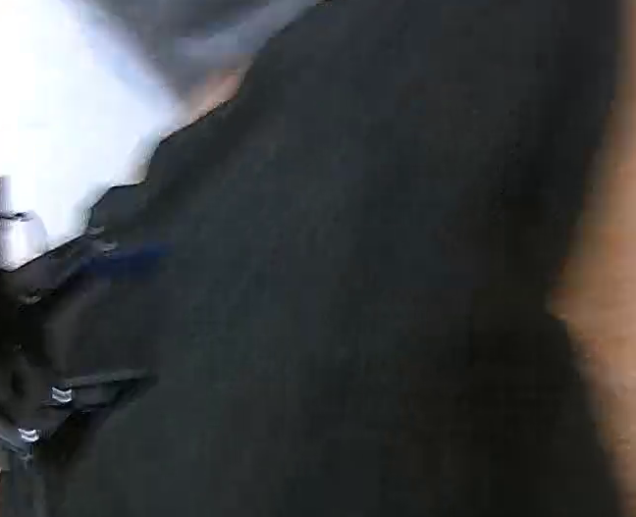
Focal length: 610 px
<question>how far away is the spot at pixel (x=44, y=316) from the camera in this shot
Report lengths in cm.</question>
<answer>Around 39.8 centimeters</answer>
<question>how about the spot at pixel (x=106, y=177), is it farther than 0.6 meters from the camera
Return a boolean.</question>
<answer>True</answer>
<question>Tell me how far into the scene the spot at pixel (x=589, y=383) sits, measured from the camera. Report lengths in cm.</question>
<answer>Around 17.7 centimeters</answer>
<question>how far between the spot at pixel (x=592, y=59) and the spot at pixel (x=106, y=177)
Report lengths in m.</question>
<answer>Around 1.194 meters</answer>
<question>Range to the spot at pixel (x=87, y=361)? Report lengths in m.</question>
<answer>Around 0.388 meters</answer>
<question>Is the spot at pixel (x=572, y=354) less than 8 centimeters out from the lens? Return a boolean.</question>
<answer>False</answer>
